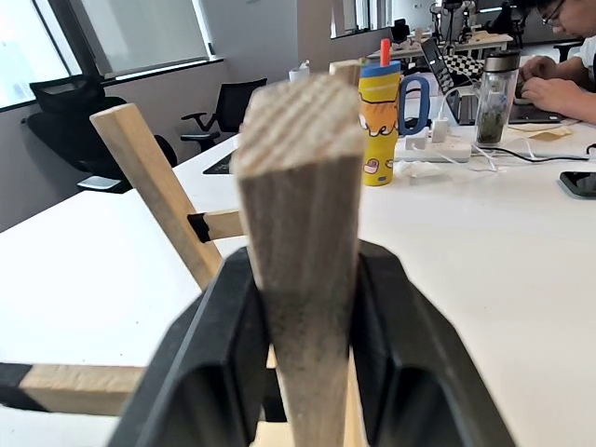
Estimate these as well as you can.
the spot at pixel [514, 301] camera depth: 303 mm
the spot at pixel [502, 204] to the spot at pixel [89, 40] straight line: 2343 mm
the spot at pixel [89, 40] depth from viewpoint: 1705 mm
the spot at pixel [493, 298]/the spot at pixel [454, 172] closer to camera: the spot at pixel [493, 298]
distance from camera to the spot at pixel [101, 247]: 532 mm
